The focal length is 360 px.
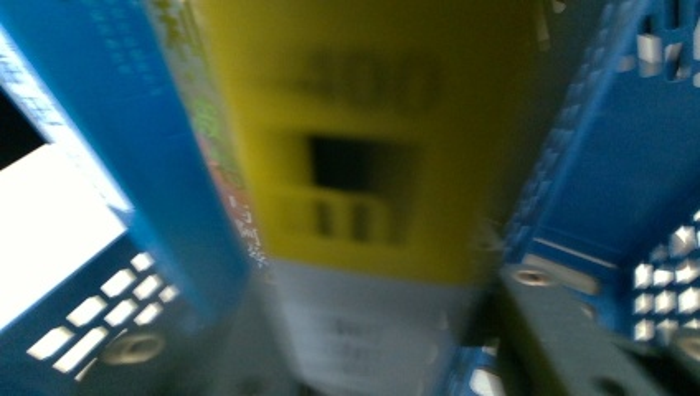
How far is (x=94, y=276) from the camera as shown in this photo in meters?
0.17

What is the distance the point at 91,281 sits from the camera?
167mm

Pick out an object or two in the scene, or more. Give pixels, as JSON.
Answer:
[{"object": "yellow book", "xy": [364, 149]}]

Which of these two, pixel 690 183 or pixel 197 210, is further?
pixel 690 183

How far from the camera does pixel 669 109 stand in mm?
186

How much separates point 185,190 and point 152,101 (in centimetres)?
3.7

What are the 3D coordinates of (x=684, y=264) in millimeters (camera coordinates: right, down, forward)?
(174, 35, 185)

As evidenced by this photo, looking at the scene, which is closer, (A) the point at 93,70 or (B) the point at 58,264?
(A) the point at 93,70

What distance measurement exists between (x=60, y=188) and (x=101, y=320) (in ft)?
0.68

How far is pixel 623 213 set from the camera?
234mm

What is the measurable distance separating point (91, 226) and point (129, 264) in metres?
0.15

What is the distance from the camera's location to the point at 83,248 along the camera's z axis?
0.28 meters

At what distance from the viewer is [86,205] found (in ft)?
1.00

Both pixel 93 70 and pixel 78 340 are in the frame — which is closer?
pixel 93 70

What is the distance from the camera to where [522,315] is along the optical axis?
0.205ft

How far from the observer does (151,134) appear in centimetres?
12.4

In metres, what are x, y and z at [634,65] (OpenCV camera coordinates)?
(0.144, -0.067, 0.180)

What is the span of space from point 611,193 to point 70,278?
0.30m
